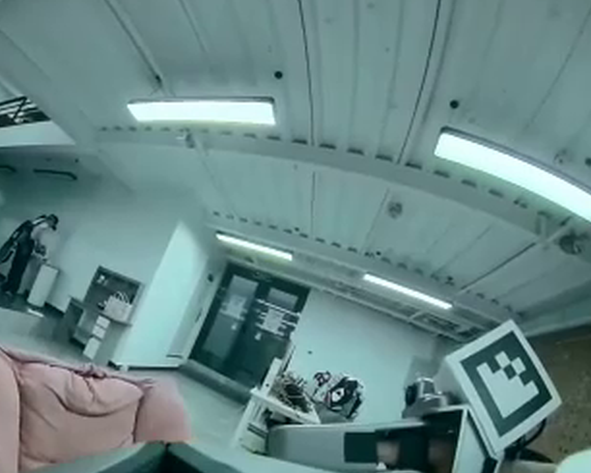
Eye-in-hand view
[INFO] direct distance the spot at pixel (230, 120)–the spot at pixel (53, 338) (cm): 352.0
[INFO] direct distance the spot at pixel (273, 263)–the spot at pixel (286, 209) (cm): 156.7
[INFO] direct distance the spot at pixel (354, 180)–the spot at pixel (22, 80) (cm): 343.5
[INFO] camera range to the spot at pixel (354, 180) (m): 3.068
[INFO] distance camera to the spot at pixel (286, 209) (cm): 403.1
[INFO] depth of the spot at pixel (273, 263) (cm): 533.6
